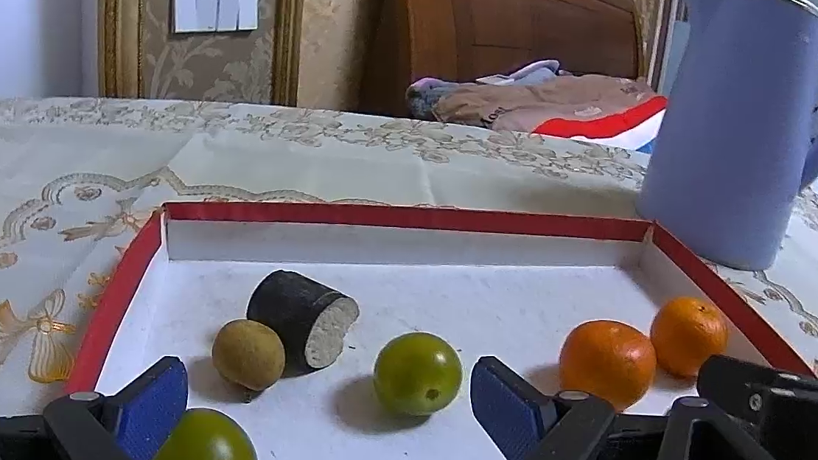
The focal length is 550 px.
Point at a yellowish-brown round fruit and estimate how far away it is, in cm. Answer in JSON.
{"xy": [247, 349], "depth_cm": 20.9}
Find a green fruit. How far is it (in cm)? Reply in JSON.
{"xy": [418, 369], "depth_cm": 20.1}
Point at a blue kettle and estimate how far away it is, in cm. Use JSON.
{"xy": [734, 156], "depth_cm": 35.0}
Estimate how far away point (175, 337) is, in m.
0.243
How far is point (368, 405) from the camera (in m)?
0.219
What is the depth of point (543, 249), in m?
0.327
